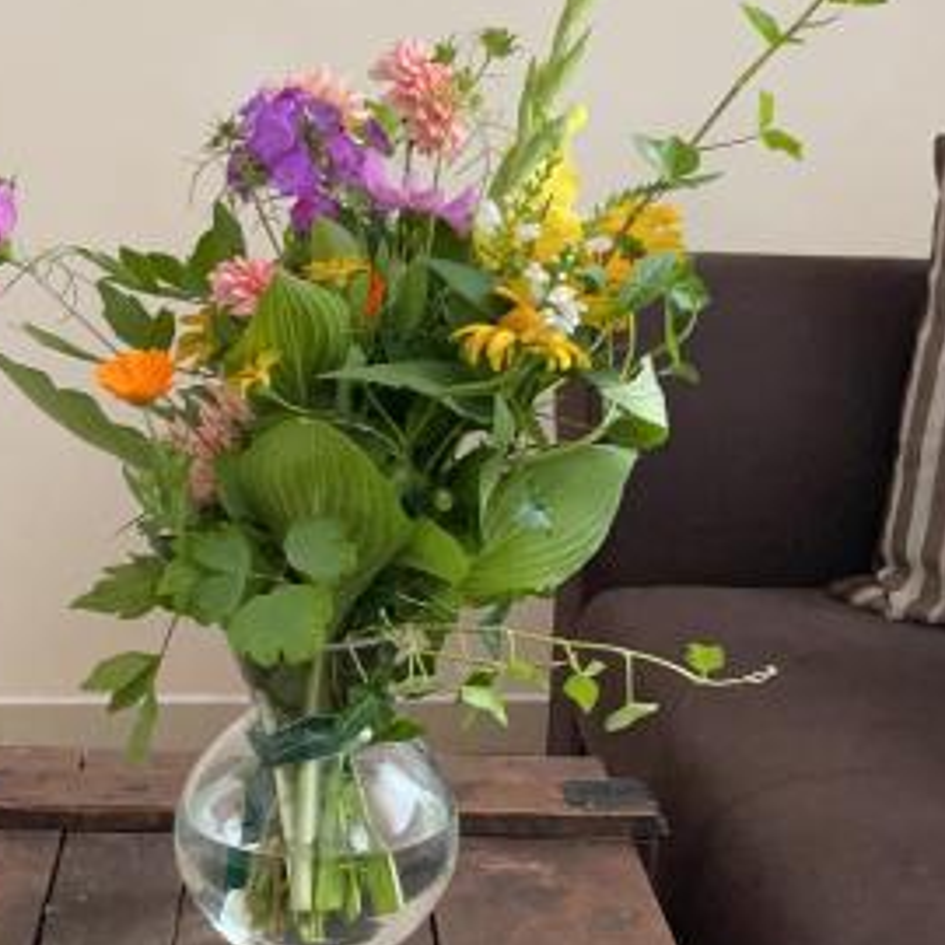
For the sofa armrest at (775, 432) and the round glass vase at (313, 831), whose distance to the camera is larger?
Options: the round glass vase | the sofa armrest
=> the sofa armrest
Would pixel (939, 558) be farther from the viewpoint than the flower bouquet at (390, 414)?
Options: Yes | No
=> Yes
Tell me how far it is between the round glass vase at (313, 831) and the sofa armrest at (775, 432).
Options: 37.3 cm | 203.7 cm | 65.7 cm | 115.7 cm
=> 115.7 cm
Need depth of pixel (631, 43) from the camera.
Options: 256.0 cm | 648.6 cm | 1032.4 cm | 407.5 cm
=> 407.5 cm
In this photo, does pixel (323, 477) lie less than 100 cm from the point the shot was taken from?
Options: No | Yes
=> No
